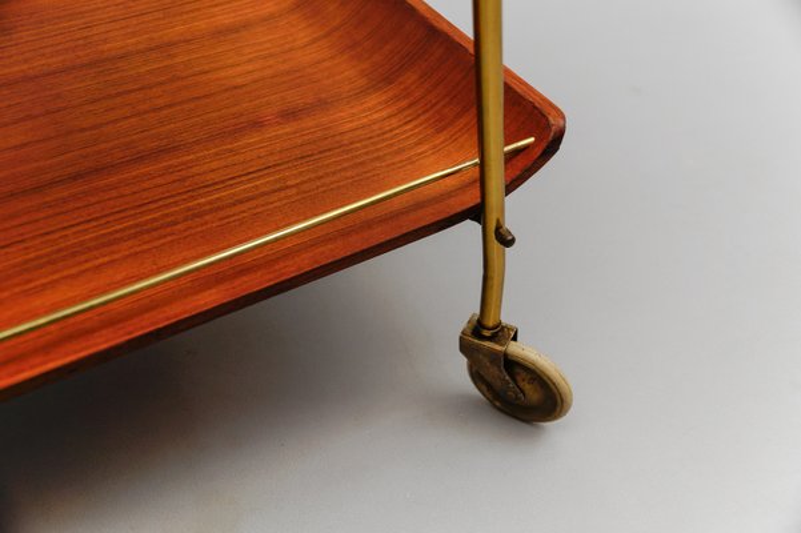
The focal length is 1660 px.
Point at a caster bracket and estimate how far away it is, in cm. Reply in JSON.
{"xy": [491, 356], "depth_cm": 83.3}
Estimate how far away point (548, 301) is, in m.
0.94
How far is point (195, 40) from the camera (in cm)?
94.4
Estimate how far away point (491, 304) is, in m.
0.82
